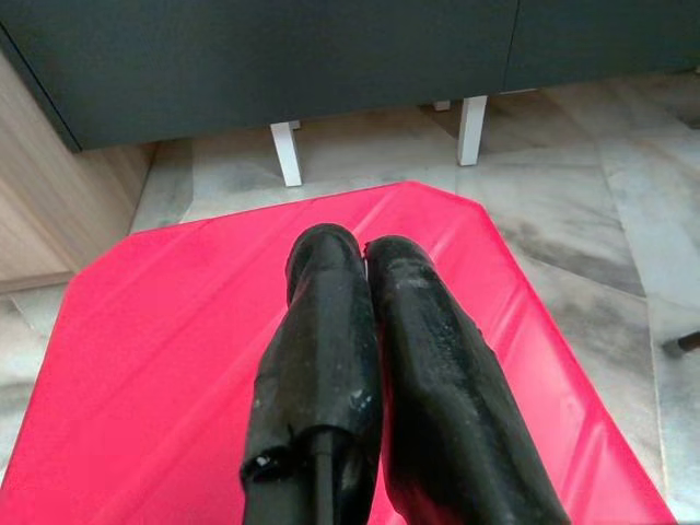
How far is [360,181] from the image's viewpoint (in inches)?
40.15

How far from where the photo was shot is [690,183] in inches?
35.95

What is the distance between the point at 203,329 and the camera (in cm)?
23.7

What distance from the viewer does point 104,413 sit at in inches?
8.40

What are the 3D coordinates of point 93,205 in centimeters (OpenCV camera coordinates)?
(-49.3, -10.5, 85.1)

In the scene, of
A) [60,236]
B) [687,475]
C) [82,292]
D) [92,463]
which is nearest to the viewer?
[92,463]

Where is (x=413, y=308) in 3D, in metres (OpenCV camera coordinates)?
(0.010, 0.007, 0.066)

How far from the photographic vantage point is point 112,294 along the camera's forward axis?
0.857ft

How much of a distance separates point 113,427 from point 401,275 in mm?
196

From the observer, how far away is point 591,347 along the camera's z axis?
69.6 centimetres

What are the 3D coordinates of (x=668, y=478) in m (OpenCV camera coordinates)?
(0.416, 0.284, 0.571)

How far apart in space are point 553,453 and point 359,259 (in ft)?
0.496

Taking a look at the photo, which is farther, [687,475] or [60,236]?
[60,236]

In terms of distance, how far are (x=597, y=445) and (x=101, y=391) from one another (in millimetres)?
231

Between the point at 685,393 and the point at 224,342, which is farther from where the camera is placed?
the point at 685,393

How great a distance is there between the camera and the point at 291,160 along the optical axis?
38.20 inches

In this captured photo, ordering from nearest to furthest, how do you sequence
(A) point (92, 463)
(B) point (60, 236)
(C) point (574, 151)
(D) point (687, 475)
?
(A) point (92, 463) < (D) point (687, 475) < (B) point (60, 236) < (C) point (574, 151)

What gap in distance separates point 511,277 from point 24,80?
81.2 centimetres

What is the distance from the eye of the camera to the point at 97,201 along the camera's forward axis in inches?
34.06

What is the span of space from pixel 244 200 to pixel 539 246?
0.640 m

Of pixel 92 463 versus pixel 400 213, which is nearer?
pixel 92 463

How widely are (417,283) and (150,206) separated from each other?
108.6cm

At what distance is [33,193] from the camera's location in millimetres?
691
